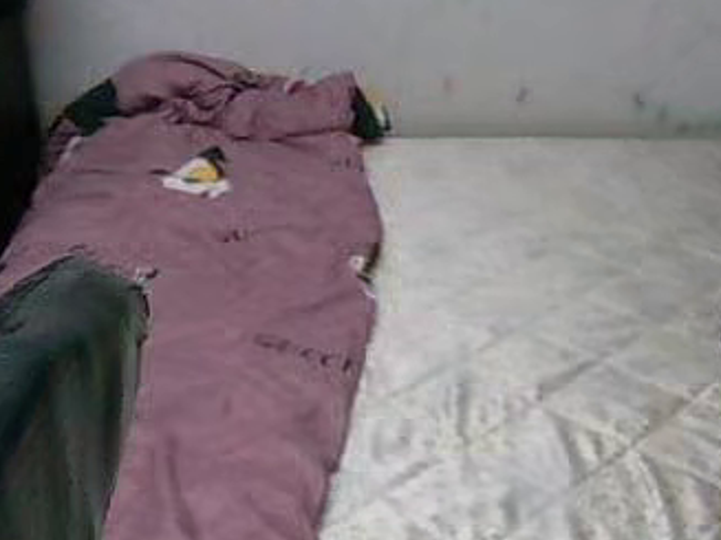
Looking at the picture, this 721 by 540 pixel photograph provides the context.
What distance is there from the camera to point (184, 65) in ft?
4.465

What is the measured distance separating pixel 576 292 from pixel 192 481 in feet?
1.574

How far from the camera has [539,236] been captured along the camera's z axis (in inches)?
42.59

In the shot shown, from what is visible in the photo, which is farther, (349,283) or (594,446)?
(349,283)

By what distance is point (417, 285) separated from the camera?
3.226 feet

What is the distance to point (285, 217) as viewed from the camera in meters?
1.068

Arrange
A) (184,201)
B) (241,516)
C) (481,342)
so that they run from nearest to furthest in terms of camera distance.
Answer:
(241,516) < (481,342) < (184,201)

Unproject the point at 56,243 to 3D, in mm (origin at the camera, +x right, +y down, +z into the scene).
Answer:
(-344, -30, 1017)

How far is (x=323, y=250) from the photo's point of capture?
3.286ft

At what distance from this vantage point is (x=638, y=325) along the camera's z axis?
2.937 feet

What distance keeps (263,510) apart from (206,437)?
0.105m

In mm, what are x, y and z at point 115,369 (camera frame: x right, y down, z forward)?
(-24, 10, 89)

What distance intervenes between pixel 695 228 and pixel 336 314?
0.484 meters

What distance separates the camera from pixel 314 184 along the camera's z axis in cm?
115.0

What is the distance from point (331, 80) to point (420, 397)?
66.1cm

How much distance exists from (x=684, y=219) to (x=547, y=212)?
16.8cm

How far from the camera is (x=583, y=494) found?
681 millimetres

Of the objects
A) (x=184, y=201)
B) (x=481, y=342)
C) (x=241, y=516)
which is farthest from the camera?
(x=184, y=201)

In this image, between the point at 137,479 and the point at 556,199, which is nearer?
the point at 137,479

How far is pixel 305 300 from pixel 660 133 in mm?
769

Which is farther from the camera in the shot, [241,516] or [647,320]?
[647,320]

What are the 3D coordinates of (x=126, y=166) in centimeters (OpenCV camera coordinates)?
(-30.8, -13.6, 118.4)

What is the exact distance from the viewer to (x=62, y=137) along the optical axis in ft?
4.434
